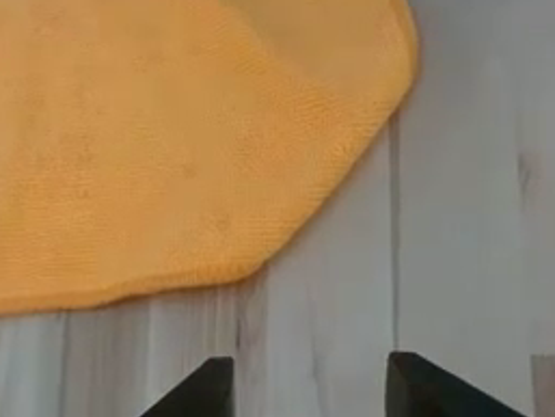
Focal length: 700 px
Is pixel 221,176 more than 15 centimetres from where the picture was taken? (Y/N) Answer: Y
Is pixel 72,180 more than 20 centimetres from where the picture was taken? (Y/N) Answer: Y
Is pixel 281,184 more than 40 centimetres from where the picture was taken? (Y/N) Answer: N
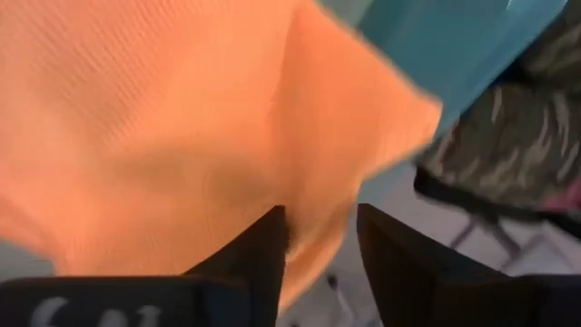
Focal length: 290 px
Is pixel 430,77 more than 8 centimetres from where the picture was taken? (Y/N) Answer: Y
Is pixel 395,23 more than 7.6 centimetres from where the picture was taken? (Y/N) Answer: Y
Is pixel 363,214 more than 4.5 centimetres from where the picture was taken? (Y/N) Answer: Y
